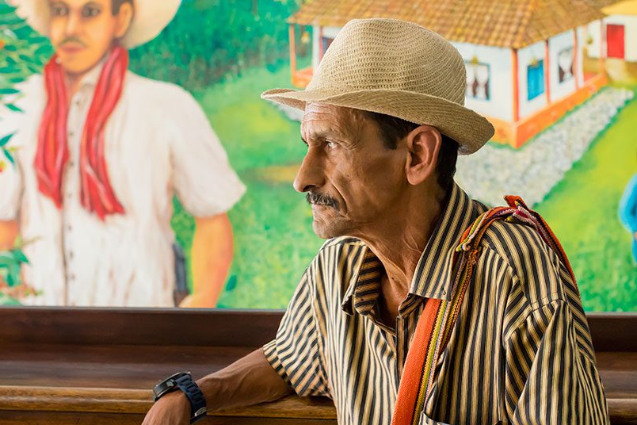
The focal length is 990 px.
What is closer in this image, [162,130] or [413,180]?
[413,180]

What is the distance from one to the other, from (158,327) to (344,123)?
87cm

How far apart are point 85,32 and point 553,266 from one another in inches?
46.7

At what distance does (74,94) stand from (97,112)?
0.22 feet

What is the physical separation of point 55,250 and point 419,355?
1.01m

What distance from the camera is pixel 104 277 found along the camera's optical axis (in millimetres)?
2147

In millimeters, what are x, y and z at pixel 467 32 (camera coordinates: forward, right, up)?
(1974, 298, 360)

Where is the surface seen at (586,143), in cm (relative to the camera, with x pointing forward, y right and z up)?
(194, 53, 14)

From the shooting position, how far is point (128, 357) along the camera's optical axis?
207 cm

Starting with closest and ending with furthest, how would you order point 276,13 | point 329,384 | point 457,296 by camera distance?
point 457,296, point 329,384, point 276,13

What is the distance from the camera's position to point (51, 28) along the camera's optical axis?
2.14m

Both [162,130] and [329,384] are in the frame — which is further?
[162,130]

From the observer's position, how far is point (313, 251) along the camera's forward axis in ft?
6.83

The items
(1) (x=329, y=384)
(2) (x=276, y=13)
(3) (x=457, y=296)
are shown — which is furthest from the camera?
(2) (x=276, y=13)

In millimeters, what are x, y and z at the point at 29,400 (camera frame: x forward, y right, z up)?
(1857, -532, -346)

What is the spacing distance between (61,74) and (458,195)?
40.0 inches

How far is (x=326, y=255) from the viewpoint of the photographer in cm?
170

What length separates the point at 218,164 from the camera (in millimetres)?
2100

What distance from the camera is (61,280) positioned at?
2.17m

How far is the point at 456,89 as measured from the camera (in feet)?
4.84

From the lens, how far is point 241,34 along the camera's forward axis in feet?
6.79

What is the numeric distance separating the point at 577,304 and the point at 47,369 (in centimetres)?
109

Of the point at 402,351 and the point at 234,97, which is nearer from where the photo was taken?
the point at 402,351
